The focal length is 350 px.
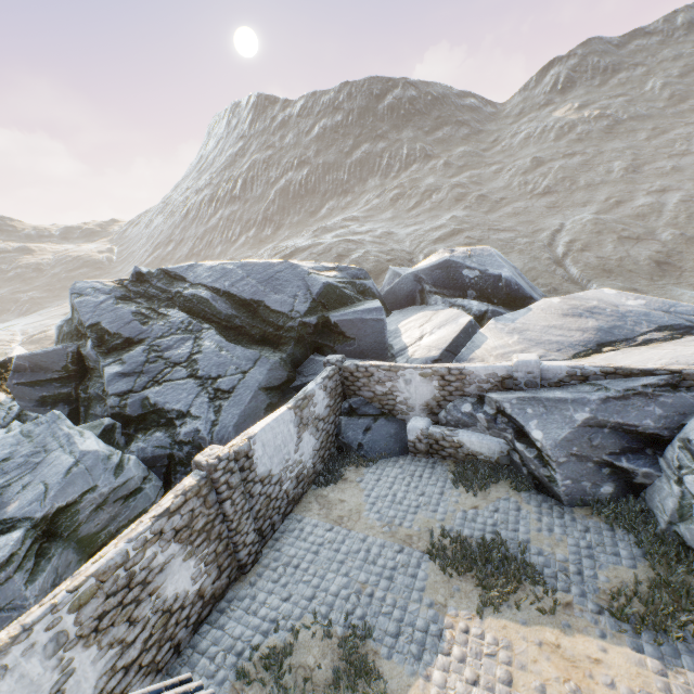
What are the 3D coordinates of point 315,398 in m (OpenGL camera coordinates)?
(-1.05, -1.69, -11.36)

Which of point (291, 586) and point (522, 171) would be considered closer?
point (291, 586)

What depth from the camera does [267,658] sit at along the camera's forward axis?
21.7 ft

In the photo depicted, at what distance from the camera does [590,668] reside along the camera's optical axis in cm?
588

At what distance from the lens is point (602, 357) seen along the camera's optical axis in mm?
11602

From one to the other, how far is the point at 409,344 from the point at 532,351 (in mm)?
4798

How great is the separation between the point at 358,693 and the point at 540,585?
4192 mm

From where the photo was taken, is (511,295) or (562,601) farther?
(511,295)

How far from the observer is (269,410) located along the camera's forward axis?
12.6 metres

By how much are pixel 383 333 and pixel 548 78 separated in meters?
99.9

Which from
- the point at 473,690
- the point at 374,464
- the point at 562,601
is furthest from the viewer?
the point at 374,464

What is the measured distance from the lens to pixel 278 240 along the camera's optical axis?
71250 mm

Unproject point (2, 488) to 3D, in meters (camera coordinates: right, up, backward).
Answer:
(-8.81, -3.62, -8.88)

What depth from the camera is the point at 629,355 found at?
11.4m

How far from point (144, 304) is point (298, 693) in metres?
14.9

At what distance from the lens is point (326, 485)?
11.1 metres

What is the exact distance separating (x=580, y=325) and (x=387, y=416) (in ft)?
28.7

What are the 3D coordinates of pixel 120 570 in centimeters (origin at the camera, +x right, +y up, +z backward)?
(-392, -388, -601)

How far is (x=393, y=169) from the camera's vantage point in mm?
73125

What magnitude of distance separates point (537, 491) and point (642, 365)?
14.7ft

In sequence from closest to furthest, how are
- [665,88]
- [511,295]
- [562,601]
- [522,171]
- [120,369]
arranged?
[562,601] < [120,369] < [511,295] < [522,171] < [665,88]

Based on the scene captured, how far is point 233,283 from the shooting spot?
1600 centimetres

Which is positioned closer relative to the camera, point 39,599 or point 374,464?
point 39,599
